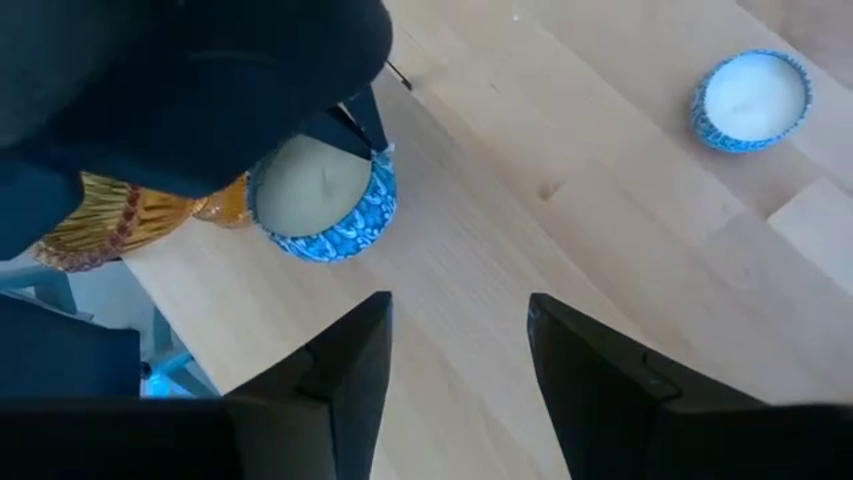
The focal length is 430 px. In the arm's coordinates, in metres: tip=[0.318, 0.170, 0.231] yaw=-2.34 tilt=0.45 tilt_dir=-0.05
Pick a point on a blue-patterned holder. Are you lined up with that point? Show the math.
Blue-patterned holder: pixel (717, 140)
Going straight down, the gripper lands at: (510, 272)
Offset right in the picture ≈ 0.121 m
Offset up in the picture ≈ 0.079 m
Picture right, in the arm's axes = (cos(yaw), sin(yaw)) = (cos(-2.34), sin(-2.34)) = (-0.696, -0.718)
Picture up, in the arm's axes = (-sin(yaw), cos(yaw)) = (0.718, -0.696)
Move = offset right × picture right + offset up × picture up = 0.121 × (-0.696, -0.718) + 0.079 × (0.718, -0.696) = (-0.027, -0.142) m
Goal = tip + move = (0.318, 0.170) + (-0.027, -0.142) = (0.291, 0.028) m
Distance to move = √((-0.027)² + (-0.142)²) = 0.145 m
Lined up (within 0.02 m)? 0.145 ≥ 0.02, so no
